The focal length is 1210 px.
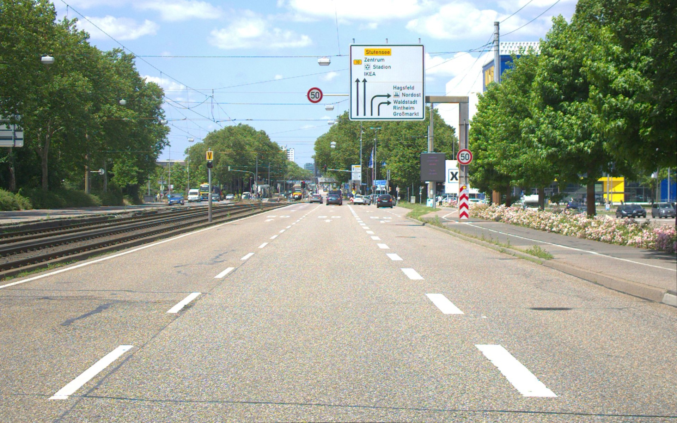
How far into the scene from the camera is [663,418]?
759 centimetres

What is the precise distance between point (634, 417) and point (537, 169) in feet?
153

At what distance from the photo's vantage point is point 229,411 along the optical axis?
7.85m

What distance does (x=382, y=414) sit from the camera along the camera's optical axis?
772cm

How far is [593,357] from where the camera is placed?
10447 mm

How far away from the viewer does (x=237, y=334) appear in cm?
1182

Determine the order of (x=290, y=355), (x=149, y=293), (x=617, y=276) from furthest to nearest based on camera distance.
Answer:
(x=617, y=276), (x=149, y=293), (x=290, y=355)

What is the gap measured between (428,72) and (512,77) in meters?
11.4

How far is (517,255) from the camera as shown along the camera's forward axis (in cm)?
2696

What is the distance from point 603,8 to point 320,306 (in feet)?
38.9

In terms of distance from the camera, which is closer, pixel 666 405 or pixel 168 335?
pixel 666 405

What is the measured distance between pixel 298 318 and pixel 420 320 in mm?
1346

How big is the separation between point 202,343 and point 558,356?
3240mm

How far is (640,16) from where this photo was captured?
2513 centimetres

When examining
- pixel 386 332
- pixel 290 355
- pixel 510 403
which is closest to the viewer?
pixel 510 403

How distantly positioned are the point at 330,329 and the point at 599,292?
6768 millimetres

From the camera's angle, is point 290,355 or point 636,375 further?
point 290,355

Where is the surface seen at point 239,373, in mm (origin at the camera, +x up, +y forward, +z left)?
(-1277, 9333, 748)

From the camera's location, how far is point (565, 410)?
796 centimetres

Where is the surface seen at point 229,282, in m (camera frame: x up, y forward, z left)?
(-1.13, 18.25, 1.61)

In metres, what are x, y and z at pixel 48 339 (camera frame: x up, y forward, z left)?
(-1.23, 11.28, 2.69)

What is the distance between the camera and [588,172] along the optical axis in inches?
1728
